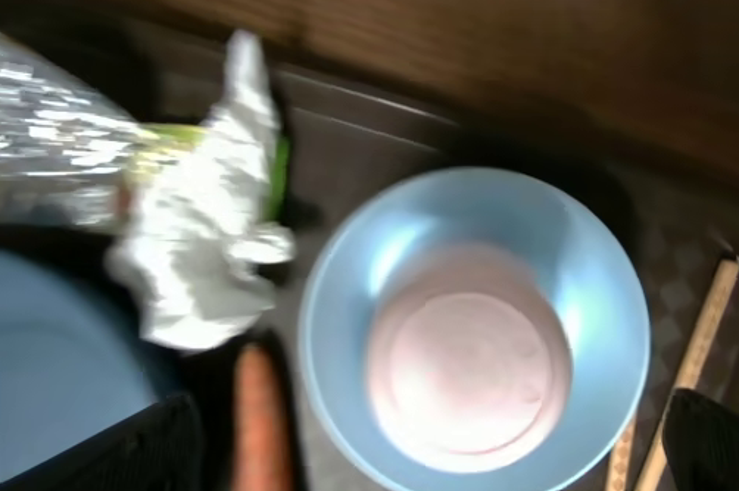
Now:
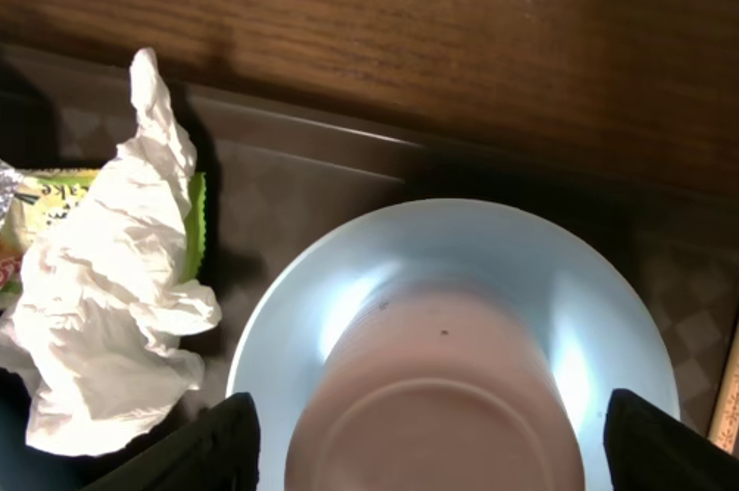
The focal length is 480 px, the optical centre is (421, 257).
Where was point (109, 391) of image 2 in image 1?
[209, 300]
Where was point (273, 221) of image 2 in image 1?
[333, 178]
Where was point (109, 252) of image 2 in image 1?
[209, 194]
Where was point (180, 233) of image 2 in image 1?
[265, 182]
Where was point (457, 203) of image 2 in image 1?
[487, 173]
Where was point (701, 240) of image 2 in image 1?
[686, 218]
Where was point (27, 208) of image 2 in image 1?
[143, 154]
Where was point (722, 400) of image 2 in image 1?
[689, 349]
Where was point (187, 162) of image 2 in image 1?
[275, 126]
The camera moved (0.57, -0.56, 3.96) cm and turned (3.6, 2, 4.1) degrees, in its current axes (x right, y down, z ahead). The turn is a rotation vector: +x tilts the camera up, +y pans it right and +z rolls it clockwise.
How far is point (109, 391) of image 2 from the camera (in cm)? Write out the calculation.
Same point in image 1: (209, 300)
Lens distortion: small
With the camera's turn undone = (209, 300) rotated by (-3.6, -2, -4.1) degrees = (192, 348)
Disparity in x = 192 - 109 = 83 px
Pixels from centre = 192 - 421 = -229 px
Depth = (focal length · move right - pixels from centre · move ahead) / disparity = (480 · 0.57 - (-229) · 3.96) / 83 = (273.6 - (-906.84)) / 83 = 1180.44 / 83 = 14.2 cm
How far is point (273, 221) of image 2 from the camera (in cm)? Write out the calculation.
Same point in image 1: (333, 178)
Lens distortion: small
With the camera's turn undone = (333, 178) rotated by (-3.6, -2, -4.1) degrees = (312, 215)
Disparity in x = 312 - 273 = 39 px
Pixels from centre = 312 - 421 = -109 px
Depth = (focal length · move right - pixels from centre · move ahead) / disparity = (480 · 0.57 - (-109) · 3.96) / 39 = (273.6 - (-431.64)) / 39 = 705.24 / 39 = 18.1 cm
